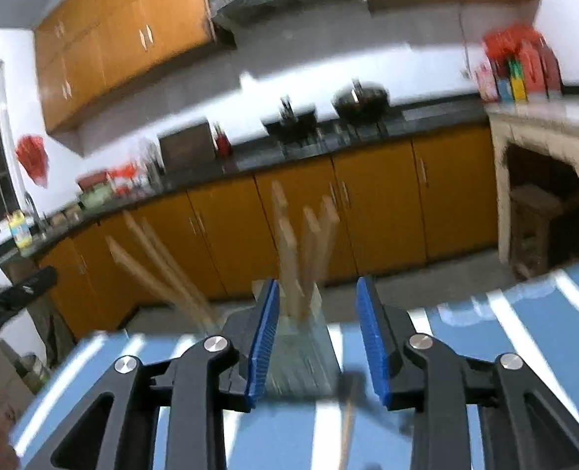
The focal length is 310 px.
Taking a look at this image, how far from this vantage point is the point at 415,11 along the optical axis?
1.43 meters

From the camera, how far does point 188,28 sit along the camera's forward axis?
1.36 meters

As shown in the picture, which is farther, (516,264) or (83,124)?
(83,124)

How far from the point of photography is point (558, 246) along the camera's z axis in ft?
3.59

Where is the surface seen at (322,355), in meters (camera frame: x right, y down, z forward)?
(0.033, 0.129, 0.308)

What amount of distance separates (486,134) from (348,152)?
27.35 inches

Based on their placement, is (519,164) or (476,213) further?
(476,213)

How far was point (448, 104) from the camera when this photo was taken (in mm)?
1627

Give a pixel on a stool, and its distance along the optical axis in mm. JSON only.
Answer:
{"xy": [542, 224], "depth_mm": 875}

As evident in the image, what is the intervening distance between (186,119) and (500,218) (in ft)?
6.75

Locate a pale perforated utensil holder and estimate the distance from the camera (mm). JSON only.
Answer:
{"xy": [305, 360], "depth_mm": 315}

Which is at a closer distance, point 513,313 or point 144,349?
point 513,313

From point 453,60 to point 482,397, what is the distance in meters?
2.10

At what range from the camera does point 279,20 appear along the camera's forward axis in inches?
63.10

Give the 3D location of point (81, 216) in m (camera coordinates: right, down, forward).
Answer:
(-1.515, -0.097, 1.836)

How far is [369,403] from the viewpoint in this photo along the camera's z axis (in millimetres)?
325

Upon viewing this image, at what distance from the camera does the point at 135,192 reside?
189.4cm

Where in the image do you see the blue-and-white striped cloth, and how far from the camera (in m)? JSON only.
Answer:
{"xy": [567, 332], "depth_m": 0.272}

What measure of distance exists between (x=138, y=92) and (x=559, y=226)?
2.90m

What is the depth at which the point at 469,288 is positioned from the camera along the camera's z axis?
127.4 cm
